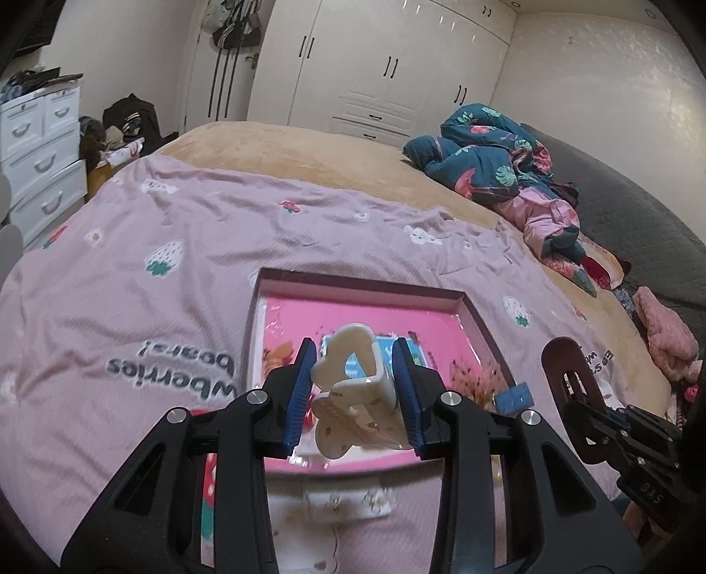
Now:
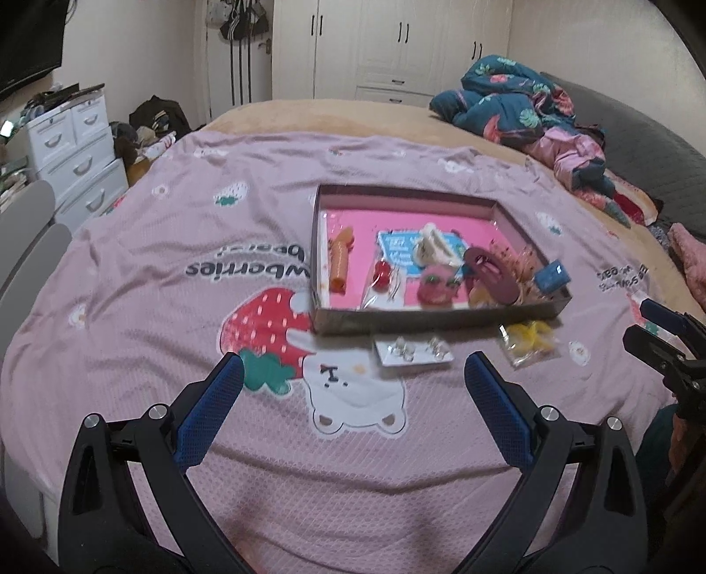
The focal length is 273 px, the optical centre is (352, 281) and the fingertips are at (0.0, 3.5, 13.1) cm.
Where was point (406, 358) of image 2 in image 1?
[339, 514]
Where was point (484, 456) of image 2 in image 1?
out of view
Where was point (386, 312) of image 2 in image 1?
[319, 471]
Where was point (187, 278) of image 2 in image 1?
[109, 375]
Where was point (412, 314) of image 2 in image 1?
[349, 471]
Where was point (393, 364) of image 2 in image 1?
[325, 521]
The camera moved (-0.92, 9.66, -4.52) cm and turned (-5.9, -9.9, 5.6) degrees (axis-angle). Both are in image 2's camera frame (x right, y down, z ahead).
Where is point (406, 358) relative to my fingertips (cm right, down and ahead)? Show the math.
Match in image 1: (339, 514)
Lens distortion: too large to triangulate
Depth by eye ≈ 20.8 cm
Right of the camera ≈ 4.3 cm
Down from the camera ≈ 6.1 cm
Offset = (right, down, depth) − fingertips = (4.3, 6.1, 20.8) − (0.0, 3.5, 13.1) = (4.3, 2.6, 7.7) cm
Between the fingers? no
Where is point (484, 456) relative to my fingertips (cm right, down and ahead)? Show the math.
Match in image 1: out of view, so can't triangulate
Depth by eye ≈ 15.9 cm
Right of the camera ≈ 10.1 cm
Down from the camera ≈ 13.5 cm
Offset = (right, down, depth) − fingertips = (10.1, 13.5, 15.9) − (0.0, 3.5, 13.1) = (10.1, 10.0, 2.8) cm
Between the fingers? no
